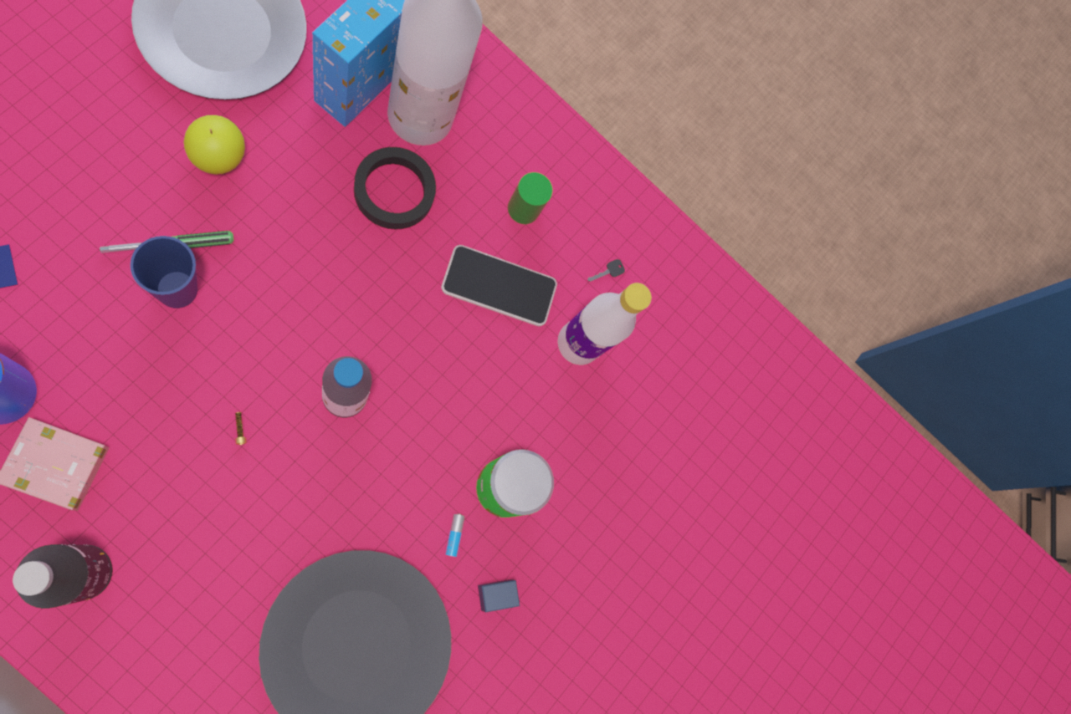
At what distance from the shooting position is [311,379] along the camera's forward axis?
1.100 meters

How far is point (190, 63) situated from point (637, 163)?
45.65 inches

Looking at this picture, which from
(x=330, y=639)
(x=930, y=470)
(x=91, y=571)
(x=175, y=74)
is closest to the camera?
(x=91, y=571)

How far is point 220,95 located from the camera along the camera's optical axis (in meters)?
1.127

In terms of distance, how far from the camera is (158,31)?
3.720 ft

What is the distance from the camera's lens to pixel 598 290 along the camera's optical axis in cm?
121.0

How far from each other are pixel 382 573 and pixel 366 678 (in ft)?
0.391

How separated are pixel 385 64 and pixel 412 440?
1.549 ft

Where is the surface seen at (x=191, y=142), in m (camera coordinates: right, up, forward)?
(-0.409, 0.255, 1.069)

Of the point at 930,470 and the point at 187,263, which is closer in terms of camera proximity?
the point at 187,263

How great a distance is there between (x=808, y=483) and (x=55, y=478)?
3.051ft

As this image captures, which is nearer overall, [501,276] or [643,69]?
[501,276]

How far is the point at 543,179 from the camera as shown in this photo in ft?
3.761

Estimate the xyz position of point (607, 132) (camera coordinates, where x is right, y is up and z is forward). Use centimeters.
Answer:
(16.5, 52.0, 207.9)

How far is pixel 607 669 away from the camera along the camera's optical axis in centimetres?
111.0

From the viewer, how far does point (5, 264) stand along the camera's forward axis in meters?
1.045

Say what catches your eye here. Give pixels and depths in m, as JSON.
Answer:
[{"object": "box", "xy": [53, 464], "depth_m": 0.992}, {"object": "phone", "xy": [499, 285], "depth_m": 1.170}]

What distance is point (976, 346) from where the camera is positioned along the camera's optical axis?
176.5 centimetres
